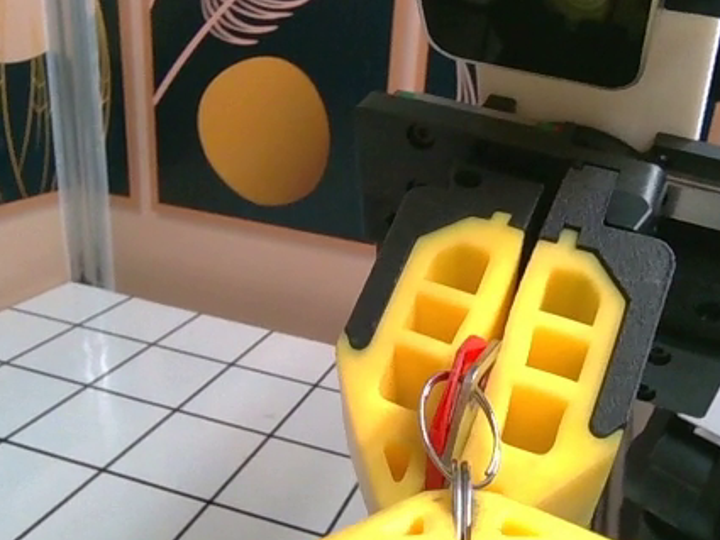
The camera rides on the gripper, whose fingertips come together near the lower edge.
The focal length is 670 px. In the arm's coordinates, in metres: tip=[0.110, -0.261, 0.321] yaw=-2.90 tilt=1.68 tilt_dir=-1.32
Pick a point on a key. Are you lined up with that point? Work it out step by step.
Key: at (453, 385)
Where the gripper would land if lowered straight down: below the picture
Offset right in the picture ≈ -0.002 m
Offset up in the picture ≈ 0.021 m
Picture right, in the arm's axes = (cos(yaw), sin(yaw)) = (cos(-2.90), sin(-2.90)) = (-0.971, -0.239)
Picture up, in the arm's axes = (-sin(yaw), cos(yaw)) = (0.239, -0.971)
Move = offset right * picture right + offset up * picture up = -0.002 * (-0.971, -0.239) + 0.021 * (0.239, -0.971) = (0.007, -0.020) m
New position = tip + move = (0.110, -0.261) + (0.007, -0.020) = (0.117, -0.281) m
Distance to move = sqrt(0.007^2 + (-0.020)^2) = 0.021 m
Lined up (within 0.02 m)? 0.021 >= 0.02, so no
